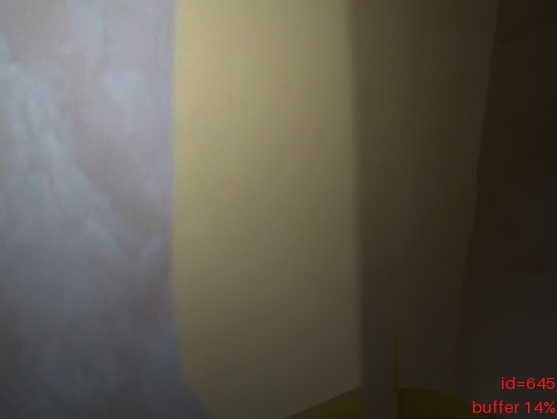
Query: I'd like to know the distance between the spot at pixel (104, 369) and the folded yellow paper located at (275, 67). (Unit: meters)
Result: About 0.154 metres.
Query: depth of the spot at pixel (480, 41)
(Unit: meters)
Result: About 0.135 metres.
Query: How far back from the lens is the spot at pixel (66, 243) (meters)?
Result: About 0.289 metres.
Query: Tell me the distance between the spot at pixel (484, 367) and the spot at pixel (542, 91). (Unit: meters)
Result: About 0.058 metres.
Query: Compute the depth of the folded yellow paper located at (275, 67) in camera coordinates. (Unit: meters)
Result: About 0.173 metres.
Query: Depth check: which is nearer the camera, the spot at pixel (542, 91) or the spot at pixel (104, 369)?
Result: The spot at pixel (542, 91).
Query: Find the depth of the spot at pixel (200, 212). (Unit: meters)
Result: About 0.207 metres.
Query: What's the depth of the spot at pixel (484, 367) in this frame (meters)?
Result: About 0.152 metres.
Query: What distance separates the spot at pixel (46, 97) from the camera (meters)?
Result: About 0.280 metres.
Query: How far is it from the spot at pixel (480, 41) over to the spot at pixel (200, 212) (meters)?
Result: About 0.097 metres.
